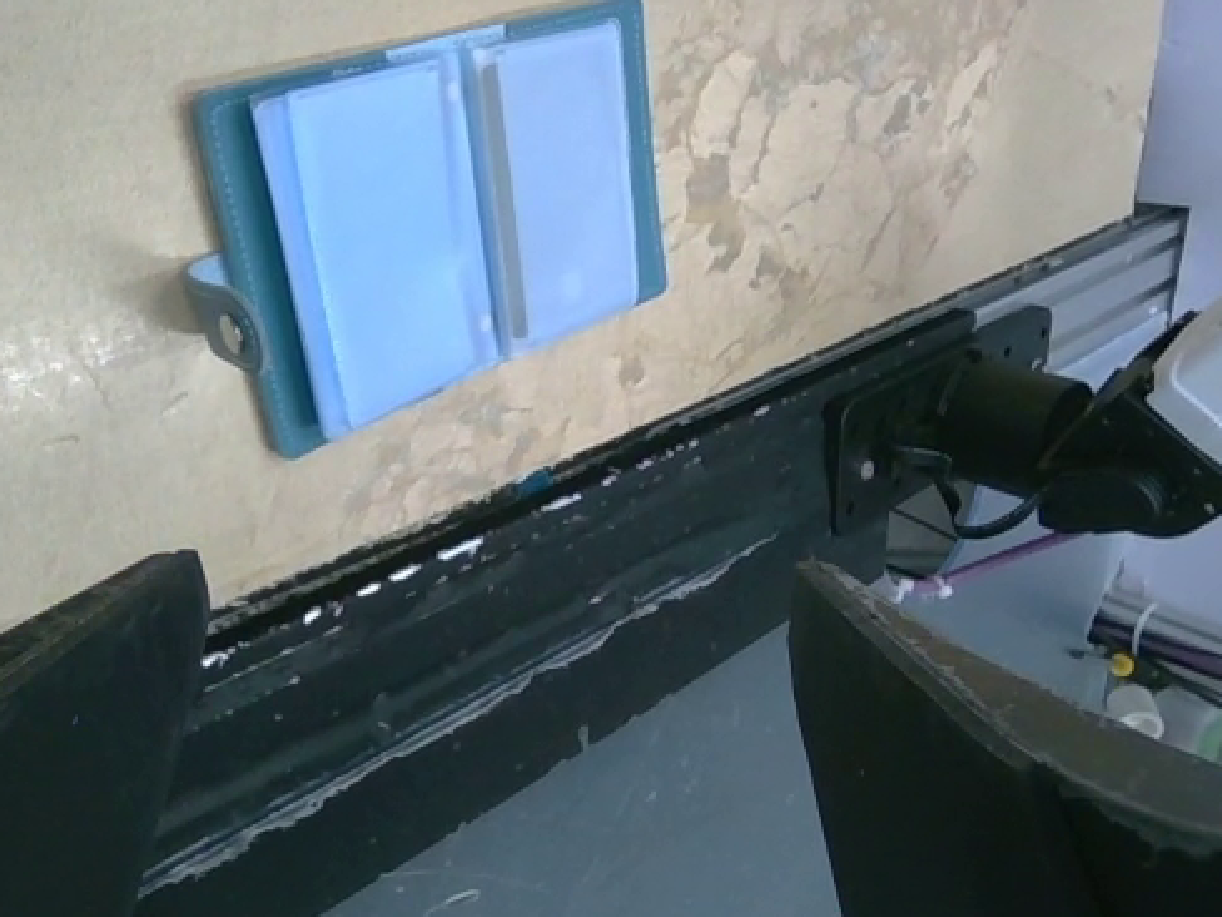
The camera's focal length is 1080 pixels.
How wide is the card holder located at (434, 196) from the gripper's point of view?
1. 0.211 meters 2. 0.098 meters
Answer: 2. 0.098 meters
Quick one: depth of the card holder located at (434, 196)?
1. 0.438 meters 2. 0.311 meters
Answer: 2. 0.311 meters
